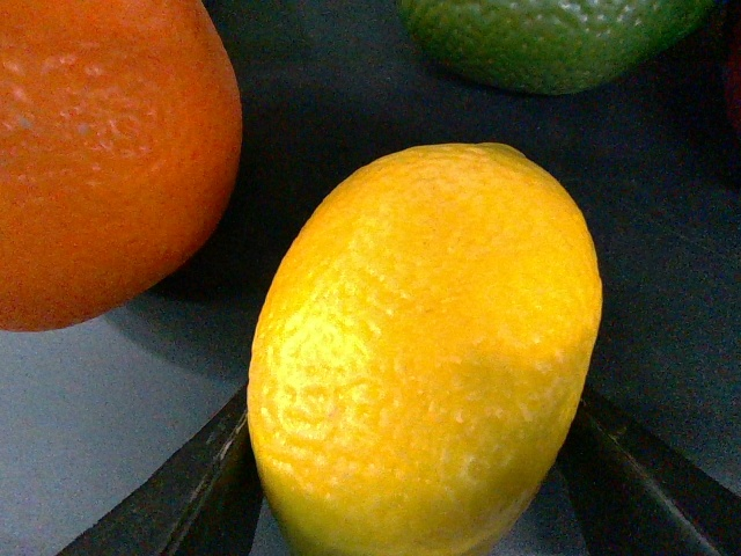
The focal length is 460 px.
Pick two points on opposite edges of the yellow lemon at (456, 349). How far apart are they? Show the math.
Physical span ≈ 5.6 cm
Edges: (251, 349), (592, 349)
Span in pixels = 592 - 251 = 341 px
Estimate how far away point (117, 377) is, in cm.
13.2
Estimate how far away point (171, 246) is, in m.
0.094
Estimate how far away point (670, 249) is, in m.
0.125
